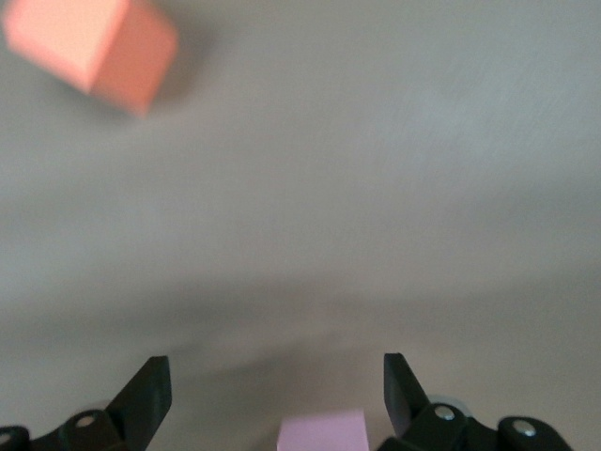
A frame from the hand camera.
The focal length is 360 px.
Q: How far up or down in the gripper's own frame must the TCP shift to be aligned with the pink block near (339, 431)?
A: 0.095m down
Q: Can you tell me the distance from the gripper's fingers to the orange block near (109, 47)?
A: 0.203m
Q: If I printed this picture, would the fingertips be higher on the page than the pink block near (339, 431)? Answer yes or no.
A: yes
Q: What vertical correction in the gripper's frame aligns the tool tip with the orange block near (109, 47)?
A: 0.160m up
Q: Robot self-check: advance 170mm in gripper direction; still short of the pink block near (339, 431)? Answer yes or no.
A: no
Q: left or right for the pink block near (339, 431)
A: right
